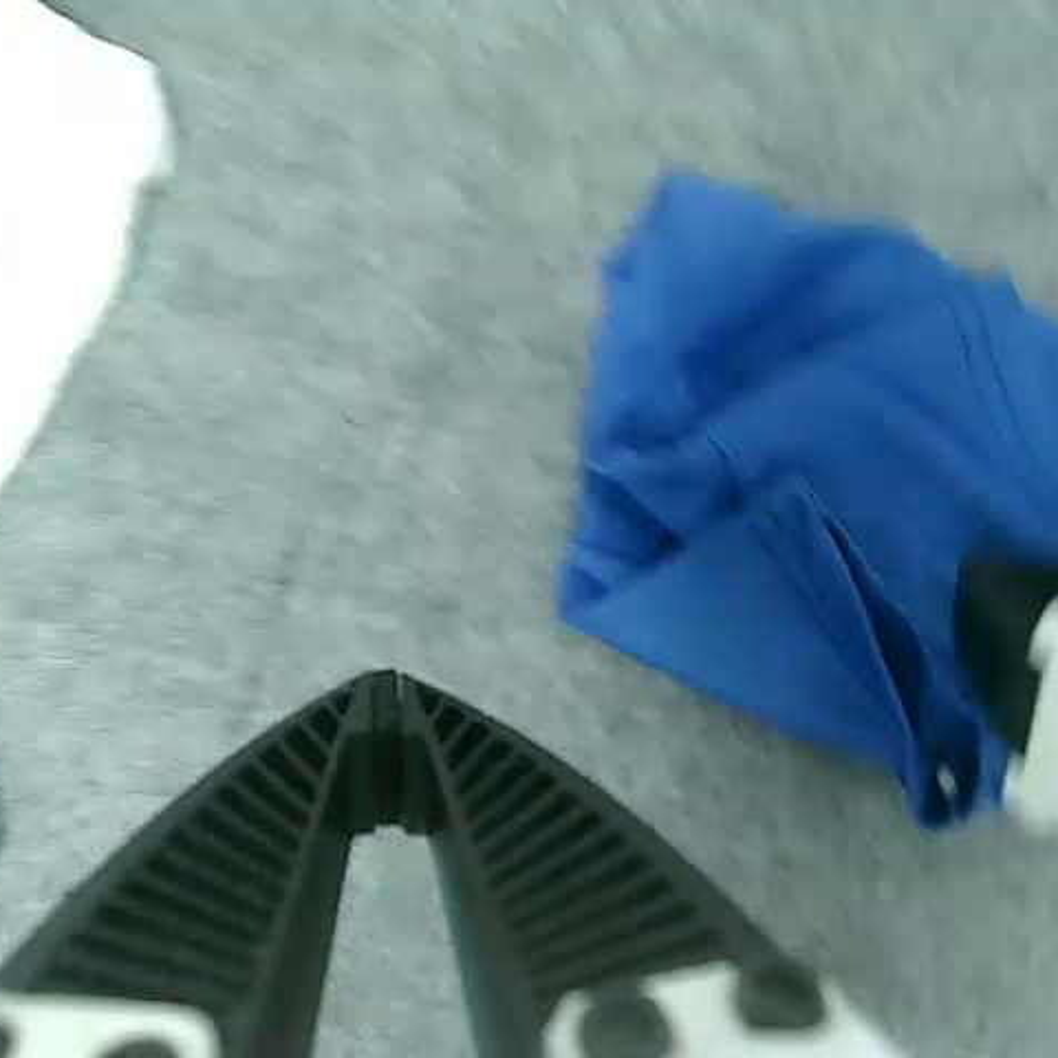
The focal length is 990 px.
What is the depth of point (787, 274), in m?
0.268
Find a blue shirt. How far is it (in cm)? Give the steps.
Location: (814, 508)
Edges: (747, 709), (960, 271)
Size in pixels = √((960 - 747)² + (709 - 271)²) = 487 px
True size ≈ 13.6 cm
Distance from the camera = focal length · true size / size in pixels = 990 · 13.6 / 487 = 27.6 cm
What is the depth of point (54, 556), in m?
0.280
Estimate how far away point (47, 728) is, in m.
0.277
